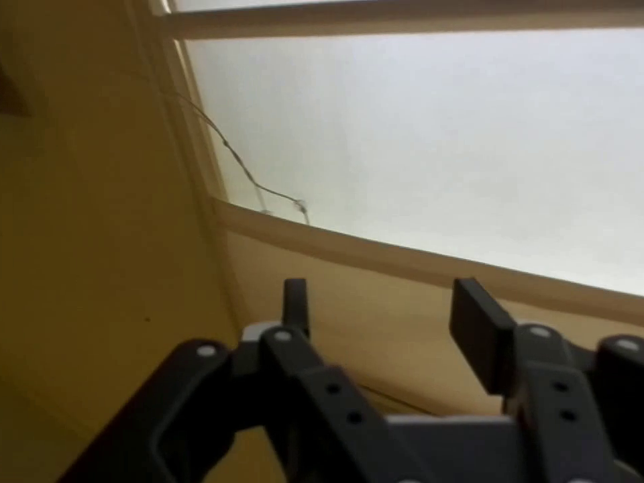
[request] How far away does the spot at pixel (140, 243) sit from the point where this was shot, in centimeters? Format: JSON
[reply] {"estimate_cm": 54.2}
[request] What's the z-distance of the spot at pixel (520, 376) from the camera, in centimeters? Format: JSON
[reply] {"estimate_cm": 10.7}
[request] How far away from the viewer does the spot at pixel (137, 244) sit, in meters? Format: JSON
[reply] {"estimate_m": 0.548}
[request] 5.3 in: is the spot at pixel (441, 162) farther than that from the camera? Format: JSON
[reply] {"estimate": true}
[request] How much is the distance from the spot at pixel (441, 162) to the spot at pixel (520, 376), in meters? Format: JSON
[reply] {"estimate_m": 0.239}
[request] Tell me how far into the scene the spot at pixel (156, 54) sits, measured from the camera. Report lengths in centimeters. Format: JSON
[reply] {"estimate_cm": 37.0}
